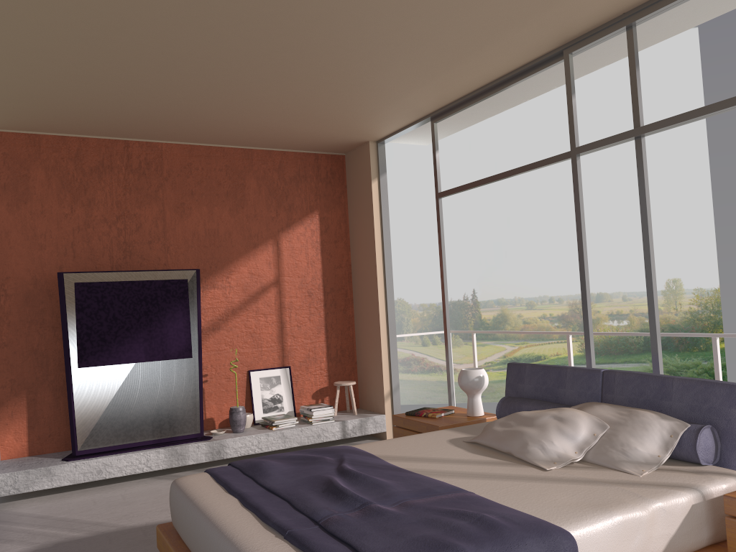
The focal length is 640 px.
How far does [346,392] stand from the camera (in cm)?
689

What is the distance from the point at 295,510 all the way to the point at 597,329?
70.3ft

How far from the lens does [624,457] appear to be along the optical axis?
3051mm

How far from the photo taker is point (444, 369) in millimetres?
23321

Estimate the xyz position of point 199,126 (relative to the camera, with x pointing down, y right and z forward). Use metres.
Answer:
(-1.38, -1.56, 5.91)

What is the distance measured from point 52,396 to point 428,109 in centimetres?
425

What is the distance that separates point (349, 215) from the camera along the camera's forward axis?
722 cm

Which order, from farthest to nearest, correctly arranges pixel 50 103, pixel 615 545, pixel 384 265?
pixel 384 265 → pixel 50 103 → pixel 615 545

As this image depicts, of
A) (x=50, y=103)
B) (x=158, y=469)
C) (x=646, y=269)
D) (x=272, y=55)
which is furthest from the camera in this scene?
(x=158, y=469)

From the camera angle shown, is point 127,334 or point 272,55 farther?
point 127,334

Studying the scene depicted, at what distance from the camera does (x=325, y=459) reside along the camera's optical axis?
341 centimetres

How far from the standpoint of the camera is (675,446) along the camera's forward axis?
3032mm

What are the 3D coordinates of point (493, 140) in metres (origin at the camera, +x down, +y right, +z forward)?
(-4.95, 4.58, 23.28)

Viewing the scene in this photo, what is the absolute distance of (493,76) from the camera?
16.5 feet

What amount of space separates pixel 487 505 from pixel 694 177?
888 inches

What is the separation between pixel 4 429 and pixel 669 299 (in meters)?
21.3

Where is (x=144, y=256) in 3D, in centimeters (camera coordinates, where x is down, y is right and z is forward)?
(-18, -216, 615)

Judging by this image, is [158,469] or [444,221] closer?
[158,469]

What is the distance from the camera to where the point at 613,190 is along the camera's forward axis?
22413mm

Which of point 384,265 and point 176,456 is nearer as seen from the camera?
point 176,456

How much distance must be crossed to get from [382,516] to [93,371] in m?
3.86

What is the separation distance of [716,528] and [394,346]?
421cm

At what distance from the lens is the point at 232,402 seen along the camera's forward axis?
647 cm
